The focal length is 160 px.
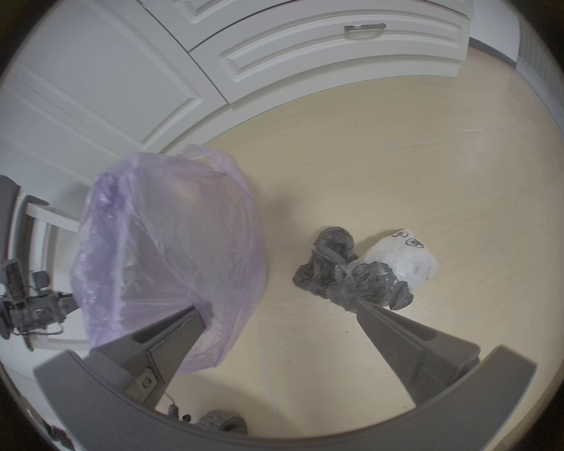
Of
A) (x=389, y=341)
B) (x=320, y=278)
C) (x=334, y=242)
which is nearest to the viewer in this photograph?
(x=389, y=341)

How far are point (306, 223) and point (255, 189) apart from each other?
0.147 m

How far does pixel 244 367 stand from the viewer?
243 mm

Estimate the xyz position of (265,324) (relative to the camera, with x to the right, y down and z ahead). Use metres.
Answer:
(-0.030, 0.184, 0.260)

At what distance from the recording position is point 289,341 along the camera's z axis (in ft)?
0.777

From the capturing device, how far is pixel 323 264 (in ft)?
0.692

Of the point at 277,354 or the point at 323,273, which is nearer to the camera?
the point at 323,273

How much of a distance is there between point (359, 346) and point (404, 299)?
117 mm

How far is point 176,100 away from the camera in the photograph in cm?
30.8

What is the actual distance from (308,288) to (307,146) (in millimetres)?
295

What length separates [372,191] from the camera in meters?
0.257

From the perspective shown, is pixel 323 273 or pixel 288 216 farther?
pixel 288 216

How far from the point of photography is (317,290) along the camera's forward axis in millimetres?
199

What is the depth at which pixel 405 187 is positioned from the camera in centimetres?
23.6

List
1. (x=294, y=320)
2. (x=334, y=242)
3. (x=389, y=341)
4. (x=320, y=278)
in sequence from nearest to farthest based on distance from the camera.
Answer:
(x=389, y=341) < (x=320, y=278) < (x=334, y=242) < (x=294, y=320)

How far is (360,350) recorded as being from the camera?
193mm

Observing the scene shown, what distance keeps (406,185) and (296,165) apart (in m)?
0.223

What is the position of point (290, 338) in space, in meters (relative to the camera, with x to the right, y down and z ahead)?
(0.016, 0.197, 0.238)

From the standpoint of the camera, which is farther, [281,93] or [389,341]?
[281,93]

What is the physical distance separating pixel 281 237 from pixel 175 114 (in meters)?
0.477

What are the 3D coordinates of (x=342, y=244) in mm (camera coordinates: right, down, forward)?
(87, 27, 215)

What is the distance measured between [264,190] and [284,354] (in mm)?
328

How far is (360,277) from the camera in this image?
16.0 centimetres
